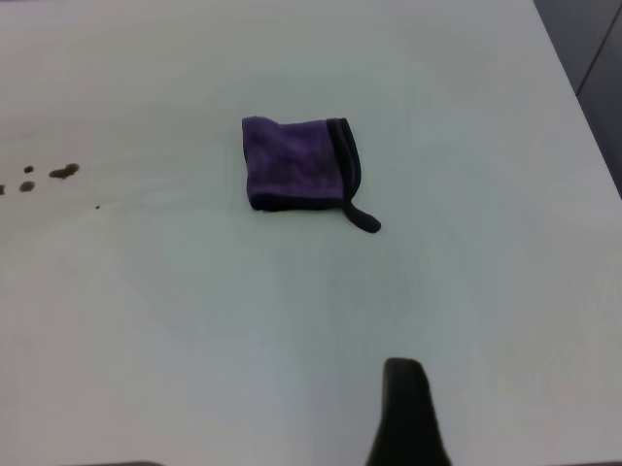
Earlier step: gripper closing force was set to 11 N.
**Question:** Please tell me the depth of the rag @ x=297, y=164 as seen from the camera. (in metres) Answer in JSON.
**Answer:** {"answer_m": 0.598}

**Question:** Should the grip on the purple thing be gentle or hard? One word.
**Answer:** Gentle

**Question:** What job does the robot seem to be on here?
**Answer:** It looks like it's folding or picking up a cloth on a table.

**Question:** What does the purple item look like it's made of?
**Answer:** Soft fabric

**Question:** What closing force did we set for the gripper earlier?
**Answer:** The gripper closing force was set to 11 N.

